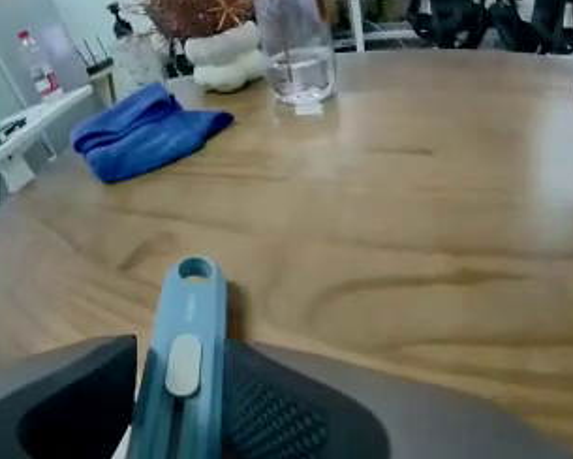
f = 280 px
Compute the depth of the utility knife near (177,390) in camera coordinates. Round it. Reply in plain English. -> 10cm.
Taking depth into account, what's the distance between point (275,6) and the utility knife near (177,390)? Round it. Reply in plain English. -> roughly 31cm
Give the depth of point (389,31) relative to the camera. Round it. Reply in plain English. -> Point (389,31) sits about 264cm away.
